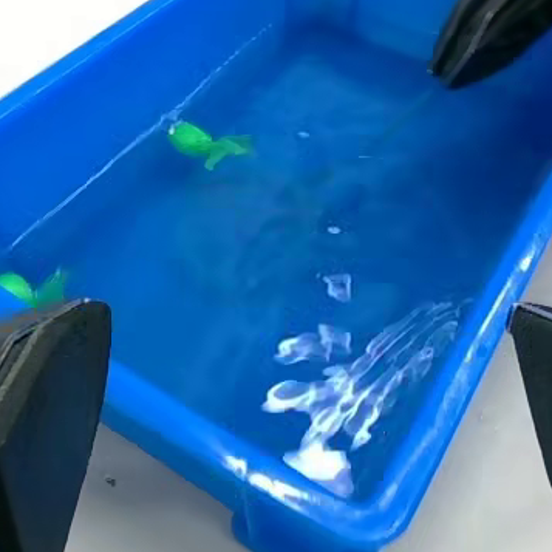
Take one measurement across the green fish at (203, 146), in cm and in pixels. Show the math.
Physical size ≈ 3.4 cm
Edge pixels: (168, 138), (240, 156)
Size in the image = sqrt((240 - 168)^2 + (156 - 138)^2) = 74 px
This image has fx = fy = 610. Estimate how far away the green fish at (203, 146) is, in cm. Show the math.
Distance from the camera = focal length * physical size / size in the image = 610 * 3.4 / 74 = 28.0 cm
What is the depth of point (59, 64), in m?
0.22
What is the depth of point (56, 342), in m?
0.07
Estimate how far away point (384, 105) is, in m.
0.31
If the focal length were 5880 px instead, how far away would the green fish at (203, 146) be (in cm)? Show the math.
Distance from the camera = focal length * physical size / size in the image = 5880 * 3.4 / 74 = 270.2 cm
